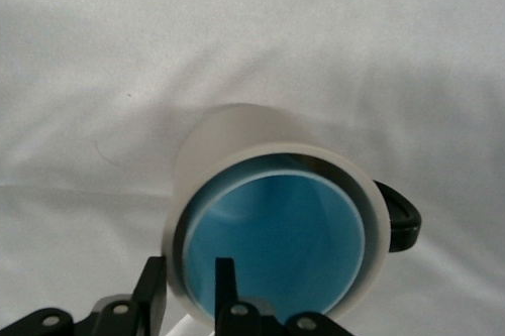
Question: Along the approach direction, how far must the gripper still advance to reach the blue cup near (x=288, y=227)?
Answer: ~4.8 cm

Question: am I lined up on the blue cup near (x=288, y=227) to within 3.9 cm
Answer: No

